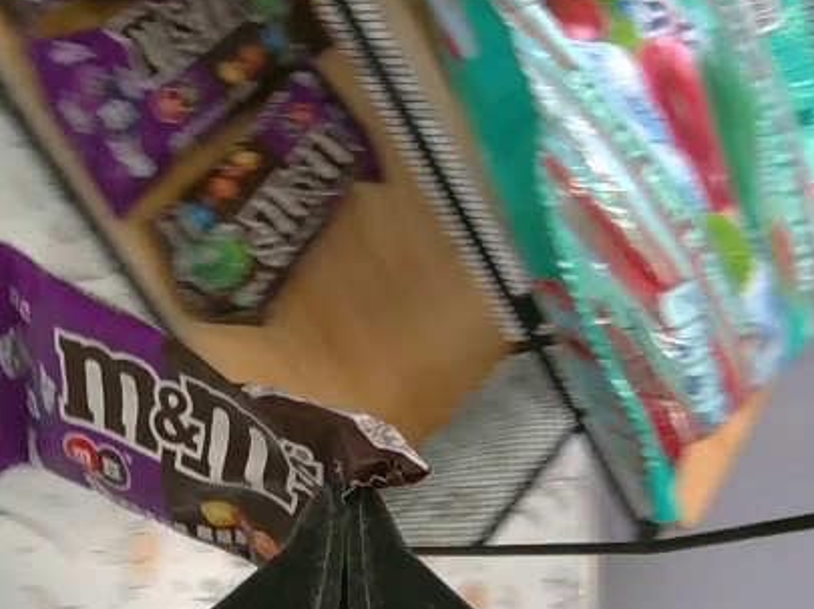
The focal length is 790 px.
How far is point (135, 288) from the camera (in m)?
0.303
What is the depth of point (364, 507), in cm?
12.9
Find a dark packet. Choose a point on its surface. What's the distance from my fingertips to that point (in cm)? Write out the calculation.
Where the fingertips would meet: pixel (347, 502), depth ≈ 14.9 cm
Dark packet: pixel (244, 222), depth ≈ 29.2 cm
Forward = object depth - fingertip depth = 29.2 - 14.9 = 14.3 cm
Right of the fingertips ≈ -3.9 cm
Down from the fingertips ≈ -8.5 cm
Straight-line distance = sqrt(forward^2 + right^2 + down^2) = sqrt(14.3^2 + (-3.9)^2 + (-8.5)^2) = 17.1 cm
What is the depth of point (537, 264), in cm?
16.9
